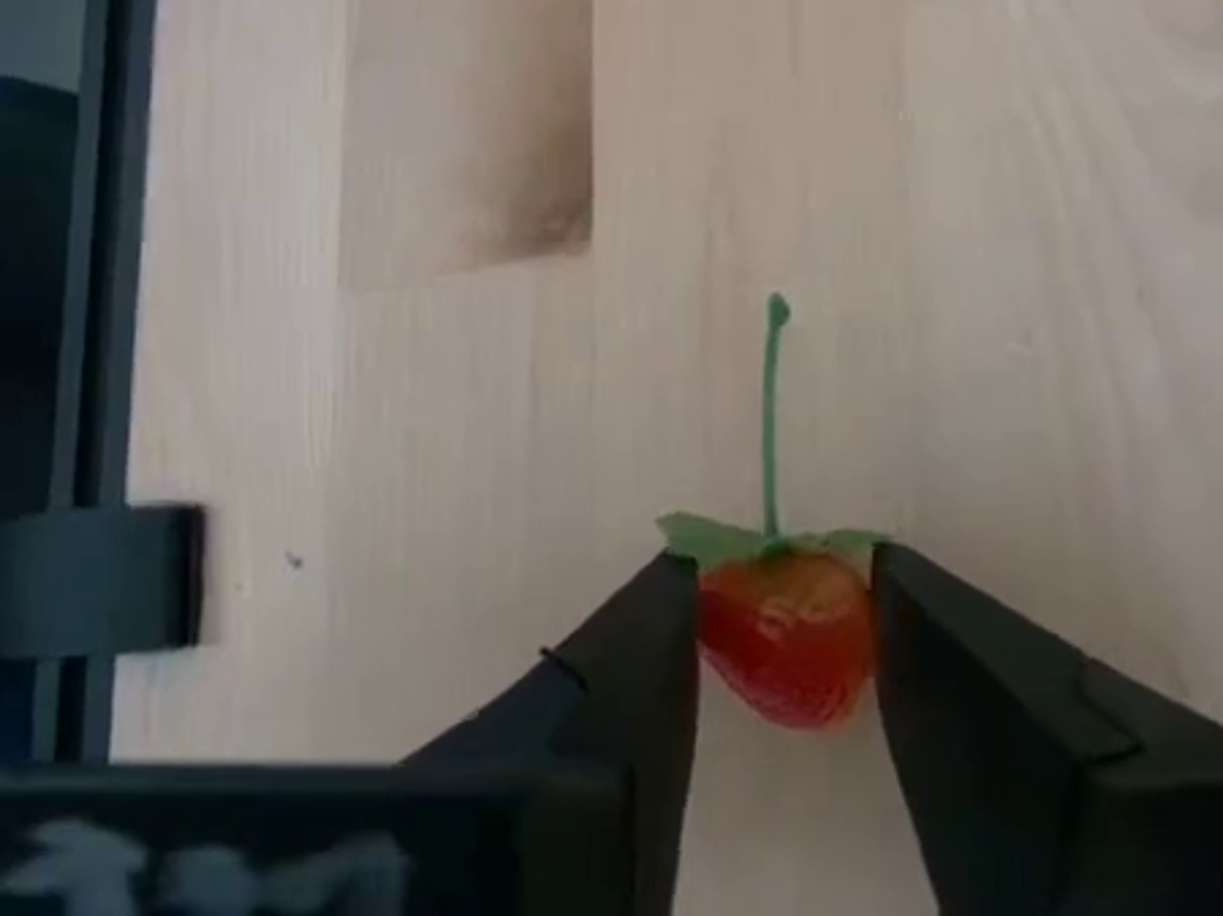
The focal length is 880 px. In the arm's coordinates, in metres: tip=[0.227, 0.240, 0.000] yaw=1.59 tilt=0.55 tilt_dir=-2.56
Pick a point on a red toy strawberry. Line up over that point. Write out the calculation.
Red toy strawberry: at (784, 650)
Going straight down, the gripper lands at: (781, 579)
Error right in the image ≈ 0.001 m
Error up in the image ≈ -0.008 m
Image right, in the arm's axes = (cos(yaw), sin(yaw)) = (cos(1.59), sin(1.59)) = (-0.019, 1.000)
Image up, in the arm's axes = (-sin(yaw), cos(yaw)) = (-1.000, -0.019)
Move = error right · image right + error up · image up = 0.001 · (-0.019, 1.000) + (-0.008) · (-1.000, -0.019) = (0.008, 0.001) m
New position = tip + move = (0.227, 0.240) + (0.008, 0.001) = (0.235, 0.241) m
Distance to move = √(0.008² + 0.001²) = 0.008 m
Already lined up (within 0.02 m)? 0.008 < 0.02, so yes
